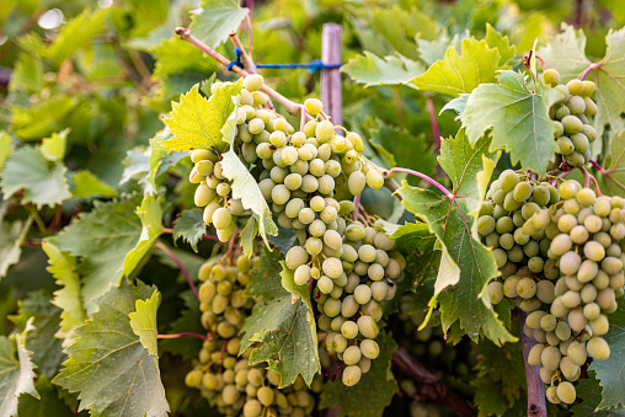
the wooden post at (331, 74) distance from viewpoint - 31.5 inches
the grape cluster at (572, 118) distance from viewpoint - 22.3 inches
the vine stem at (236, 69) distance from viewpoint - 27.5 inches
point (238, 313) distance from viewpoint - 27.7 inches
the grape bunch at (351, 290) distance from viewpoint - 23.5 inches
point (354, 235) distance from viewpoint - 23.5 inches
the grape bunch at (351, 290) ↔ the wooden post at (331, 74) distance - 12.1 inches
